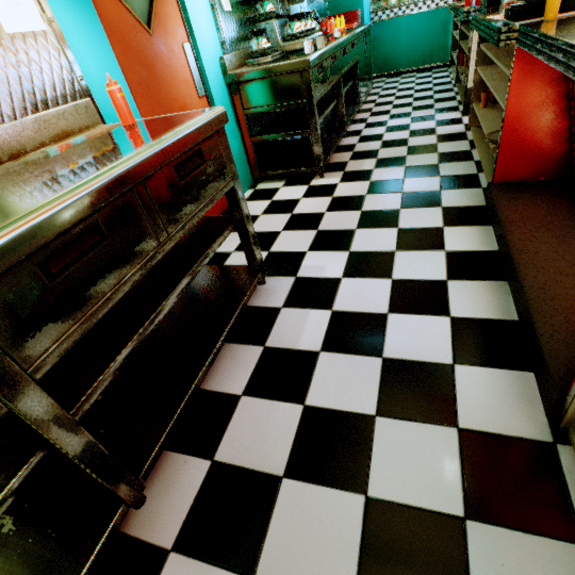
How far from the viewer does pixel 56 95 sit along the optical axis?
1.89 m

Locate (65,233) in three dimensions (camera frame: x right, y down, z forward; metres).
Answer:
(-0.67, -0.16, 1.05)

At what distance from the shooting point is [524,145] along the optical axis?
8.00 ft

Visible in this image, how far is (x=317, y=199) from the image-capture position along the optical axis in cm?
343

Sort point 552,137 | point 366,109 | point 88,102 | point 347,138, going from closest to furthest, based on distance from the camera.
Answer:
point 88,102 → point 552,137 → point 347,138 → point 366,109

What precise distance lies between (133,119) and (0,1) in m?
0.69

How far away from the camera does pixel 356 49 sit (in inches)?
212

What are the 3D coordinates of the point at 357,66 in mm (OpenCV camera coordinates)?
(1146, -3598, 5557)

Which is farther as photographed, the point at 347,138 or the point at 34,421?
the point at 347,138

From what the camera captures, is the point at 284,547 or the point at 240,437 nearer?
the point at 284,547

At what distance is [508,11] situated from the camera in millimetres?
2311

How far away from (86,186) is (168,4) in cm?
263

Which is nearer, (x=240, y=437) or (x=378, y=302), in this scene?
(x=240, y=437)

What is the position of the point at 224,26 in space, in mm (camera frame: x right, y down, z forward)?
(-620, -2582, 3410)

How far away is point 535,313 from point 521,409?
0.47m

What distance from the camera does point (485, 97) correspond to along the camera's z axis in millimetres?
3694

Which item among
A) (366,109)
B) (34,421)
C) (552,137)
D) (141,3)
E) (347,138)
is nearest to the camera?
(34,421)

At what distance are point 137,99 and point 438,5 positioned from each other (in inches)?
305

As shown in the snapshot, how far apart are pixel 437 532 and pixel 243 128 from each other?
12.5ft

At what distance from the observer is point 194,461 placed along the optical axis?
1.51m

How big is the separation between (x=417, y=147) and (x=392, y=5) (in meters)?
5.60

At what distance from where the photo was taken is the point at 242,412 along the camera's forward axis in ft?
5.43

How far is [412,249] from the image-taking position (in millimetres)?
2431
